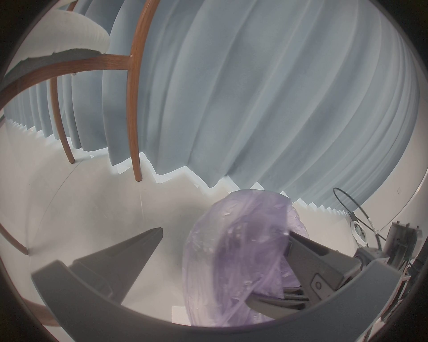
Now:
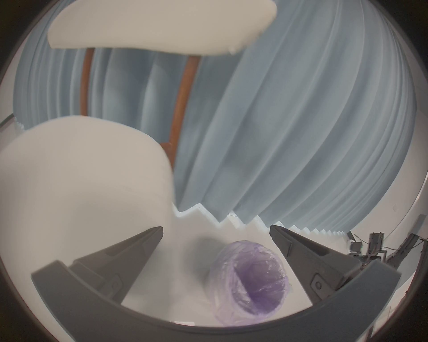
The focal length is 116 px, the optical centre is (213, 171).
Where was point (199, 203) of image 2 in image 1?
[185, 165]
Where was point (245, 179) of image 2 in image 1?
[241, 115]
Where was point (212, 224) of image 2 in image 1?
[203, 192]
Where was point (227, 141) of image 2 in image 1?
[214, 67]
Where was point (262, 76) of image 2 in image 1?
[251, 0]
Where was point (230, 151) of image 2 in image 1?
[219, 82]
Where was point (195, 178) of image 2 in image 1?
[172, 116]
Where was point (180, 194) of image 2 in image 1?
[156, 149]
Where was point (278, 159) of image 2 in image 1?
[283, 97]
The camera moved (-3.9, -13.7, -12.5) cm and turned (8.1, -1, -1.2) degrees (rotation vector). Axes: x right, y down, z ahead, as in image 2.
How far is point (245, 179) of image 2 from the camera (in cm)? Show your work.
Match in image 1: (241, 115)
Lens distortion: too large to triangulate
Depth by eye ≈ 43.4 cm
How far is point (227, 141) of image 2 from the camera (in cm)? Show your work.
Match in image 1: (214, 67)
Lens distortion: too large to triangulate
Depth by eye ≈ 40.7 cm
